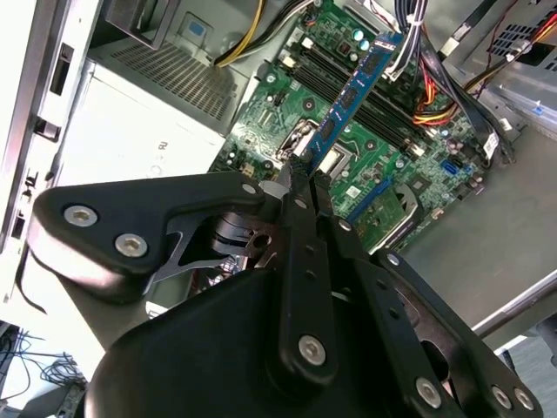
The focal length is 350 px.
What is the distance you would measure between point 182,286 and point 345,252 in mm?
207

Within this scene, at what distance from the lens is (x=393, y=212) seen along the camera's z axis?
1.057 feet

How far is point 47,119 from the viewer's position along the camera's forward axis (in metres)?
0.18

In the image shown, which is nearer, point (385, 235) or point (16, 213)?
point (16, 213)

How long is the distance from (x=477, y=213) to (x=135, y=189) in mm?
350

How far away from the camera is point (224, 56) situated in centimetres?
28.8

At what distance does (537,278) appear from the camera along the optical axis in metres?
0.24

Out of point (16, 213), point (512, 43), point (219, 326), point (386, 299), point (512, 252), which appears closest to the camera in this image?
point (219, 326)

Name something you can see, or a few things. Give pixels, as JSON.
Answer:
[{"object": "cables", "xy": [454, 80]}]

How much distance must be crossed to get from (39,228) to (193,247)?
0.163 ft

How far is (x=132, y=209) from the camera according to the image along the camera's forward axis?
81 millimetres

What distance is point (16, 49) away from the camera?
0.16 metres

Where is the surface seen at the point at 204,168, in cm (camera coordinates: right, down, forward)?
(-4.4, -2.3, 20.8)

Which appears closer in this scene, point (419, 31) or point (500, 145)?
point (419, 31)

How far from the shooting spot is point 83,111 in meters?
0.19

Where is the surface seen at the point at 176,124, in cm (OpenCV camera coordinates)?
(-5.6, -4.6, 19.2)

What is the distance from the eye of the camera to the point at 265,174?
365mm
